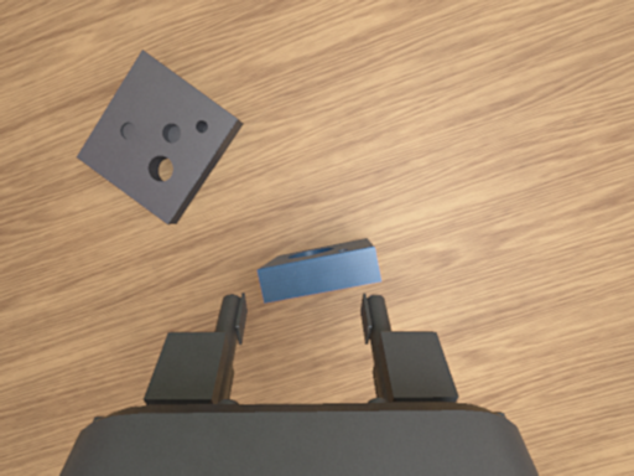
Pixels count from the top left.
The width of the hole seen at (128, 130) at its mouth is 0.013 m.
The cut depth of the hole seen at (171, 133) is 0.009 m.
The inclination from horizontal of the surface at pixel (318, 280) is 0 degrees.
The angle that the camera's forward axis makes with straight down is 6 degrees.
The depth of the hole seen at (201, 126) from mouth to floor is 0.014 m.
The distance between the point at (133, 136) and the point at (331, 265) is 0.190 m.
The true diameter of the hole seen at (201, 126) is 0.010 m.
